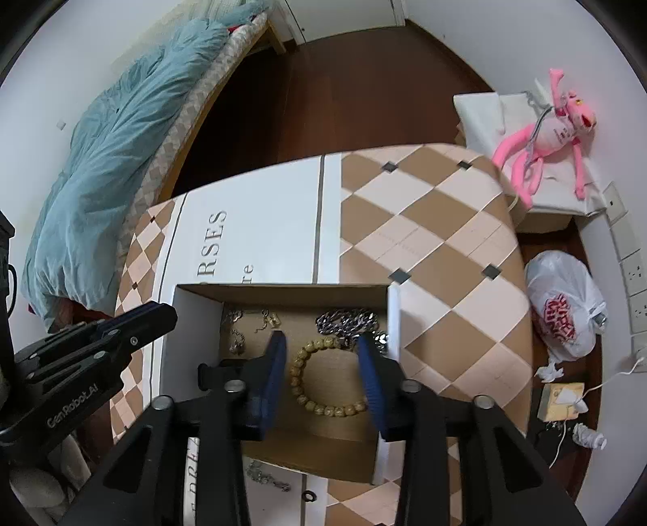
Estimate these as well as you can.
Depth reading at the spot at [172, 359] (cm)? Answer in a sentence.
The spot at [172, 359] has a depth from the camera of 17.7cm.
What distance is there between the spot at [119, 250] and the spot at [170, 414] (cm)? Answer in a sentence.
The estimated distance from the spot at [170, 414] to the spot at [119, 250] is 50.3cm.
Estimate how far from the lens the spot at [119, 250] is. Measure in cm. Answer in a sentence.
From the viewpoint of this photo, the spot at [119, 250] is 38.9cm away.
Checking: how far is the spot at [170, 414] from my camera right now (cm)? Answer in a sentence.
The camera sees the spot at [170, 414] at a depth of 6.0cm.
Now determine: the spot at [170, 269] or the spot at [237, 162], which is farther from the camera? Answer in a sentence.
Given the spot at [170, 269] and the spot at [237, 162], the farther one from the lens is the spot at [237, 162].
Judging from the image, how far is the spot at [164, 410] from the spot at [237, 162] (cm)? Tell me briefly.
Straight-line distance, the spot at [164, 410] to the spot at [237, 162]: 113.9cm.
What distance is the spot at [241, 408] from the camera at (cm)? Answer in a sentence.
The camera is separated from the spot at [241, 408] by 7.0cm.
